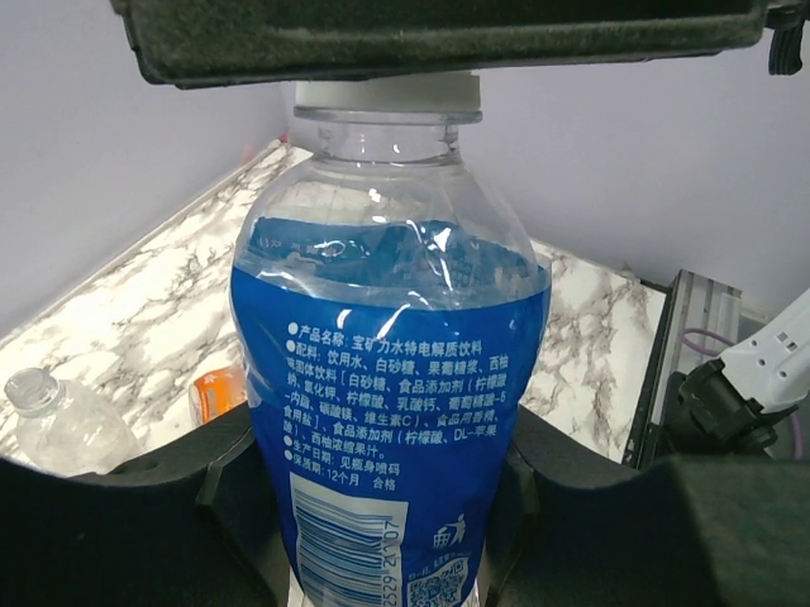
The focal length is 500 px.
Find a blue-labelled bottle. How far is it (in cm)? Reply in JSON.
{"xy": [392, 287], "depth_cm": 7.6}
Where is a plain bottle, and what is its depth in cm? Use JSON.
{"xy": [71, 433], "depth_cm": 36.8}
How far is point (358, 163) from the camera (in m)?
0.09
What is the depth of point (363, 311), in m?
0.07
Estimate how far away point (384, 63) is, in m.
0.06
